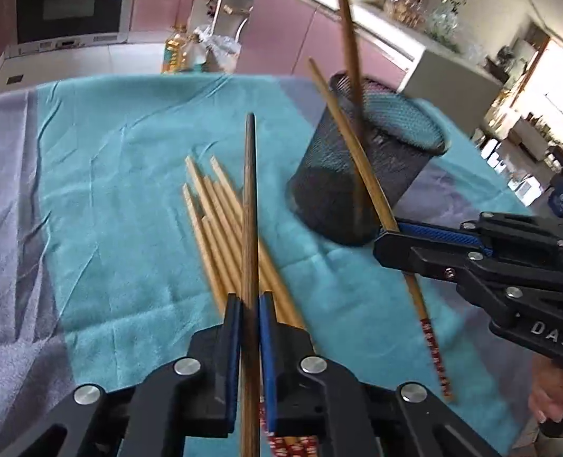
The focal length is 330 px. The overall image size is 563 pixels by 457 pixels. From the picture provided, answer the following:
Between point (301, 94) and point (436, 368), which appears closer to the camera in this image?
point (436, 368)

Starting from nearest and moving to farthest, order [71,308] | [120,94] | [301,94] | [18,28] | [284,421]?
[284,421] → [71,308] → [120,94] → [301,94] → [18,28]

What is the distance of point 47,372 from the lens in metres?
0.11

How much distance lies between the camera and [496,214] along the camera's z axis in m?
0.17

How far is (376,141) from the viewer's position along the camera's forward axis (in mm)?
172

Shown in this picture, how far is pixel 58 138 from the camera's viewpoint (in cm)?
20.1

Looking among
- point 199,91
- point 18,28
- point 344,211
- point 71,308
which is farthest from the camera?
point 18,28

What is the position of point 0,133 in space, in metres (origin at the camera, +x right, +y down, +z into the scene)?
(-0.221, -0.075, 0.177)

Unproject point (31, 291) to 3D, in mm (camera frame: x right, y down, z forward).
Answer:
(-131, 35, 133)

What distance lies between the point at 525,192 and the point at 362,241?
4.49 m

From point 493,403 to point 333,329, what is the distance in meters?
0.15

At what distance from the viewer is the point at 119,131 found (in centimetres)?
22.9

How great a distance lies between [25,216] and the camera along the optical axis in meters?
0.15

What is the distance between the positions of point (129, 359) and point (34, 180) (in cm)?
14.0

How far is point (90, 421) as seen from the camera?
5.3cm

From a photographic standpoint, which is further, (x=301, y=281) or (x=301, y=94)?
(x=301, y=94)

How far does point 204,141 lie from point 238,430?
0.698 feet

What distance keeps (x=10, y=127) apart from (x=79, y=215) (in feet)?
0.39

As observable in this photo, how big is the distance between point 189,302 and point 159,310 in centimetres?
1.7

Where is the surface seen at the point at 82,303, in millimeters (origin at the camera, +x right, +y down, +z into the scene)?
(-103, 40, 143)

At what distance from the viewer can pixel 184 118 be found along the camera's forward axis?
265mm

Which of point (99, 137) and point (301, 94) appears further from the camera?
point (301, 94)

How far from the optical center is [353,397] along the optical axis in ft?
0.23
